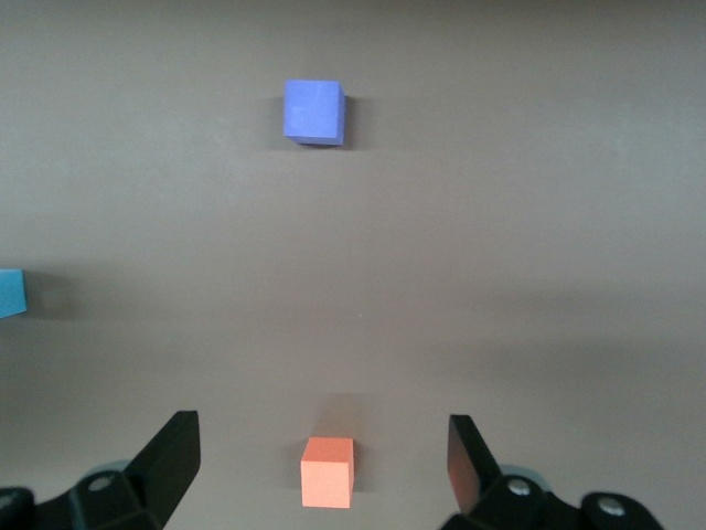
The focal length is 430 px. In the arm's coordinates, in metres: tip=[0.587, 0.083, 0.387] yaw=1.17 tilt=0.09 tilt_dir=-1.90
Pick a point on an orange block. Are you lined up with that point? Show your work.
Orange block: at (328, 472)
Where the gripper would land: (372, 276)
Offset right in the image ≈ -0.055 m
Offset up in the image ≈ -0.238 m
Image right, in the arm's axes = (cos(yaw), sin(yaw)) = (cos(1.17), sin(1.17)) = (0.390, 0.921)
Image up, in the arm's axes = (-sin(yaw), cos(yaw)) = (-0.921, 0.390)
Move = offset right · image right + offset up · image up = -0.055 · (0.390, 0.921) + (-0.238) · (-0.921, 0.390) = (0.198, -0.143) m
Goal = tip + move = (0.587, 0.083) + (0.198, -0.143) = (0.785, -0.060) m
Length of the move = √(0.198² + (-0.143)²) = 0.244 m
Lined up (within 0.02 m)? 0.244 ≥ 0.02, so no
